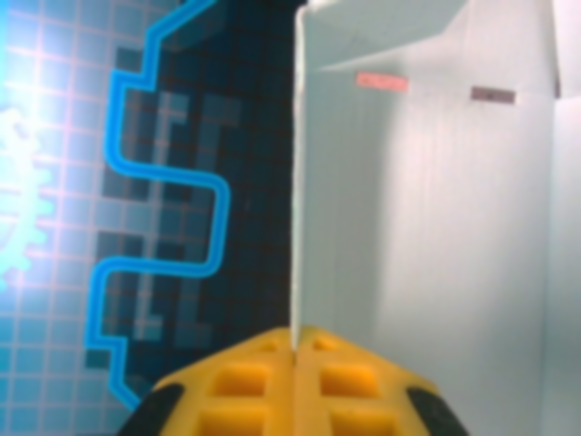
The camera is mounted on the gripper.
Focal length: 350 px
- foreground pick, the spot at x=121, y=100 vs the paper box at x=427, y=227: The paper box at x=427, y=227
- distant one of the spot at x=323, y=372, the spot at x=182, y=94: The spot at x=182, y=94
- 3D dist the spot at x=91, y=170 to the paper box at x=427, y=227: 410 mm
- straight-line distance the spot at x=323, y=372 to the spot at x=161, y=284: 417 mm
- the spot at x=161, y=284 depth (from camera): 446 mm
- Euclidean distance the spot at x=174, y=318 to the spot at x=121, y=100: 275 mm
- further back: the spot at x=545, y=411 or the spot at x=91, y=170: The spot at x=91, y=170
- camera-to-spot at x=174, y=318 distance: 454 mm
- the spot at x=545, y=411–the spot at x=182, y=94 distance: 430 mm
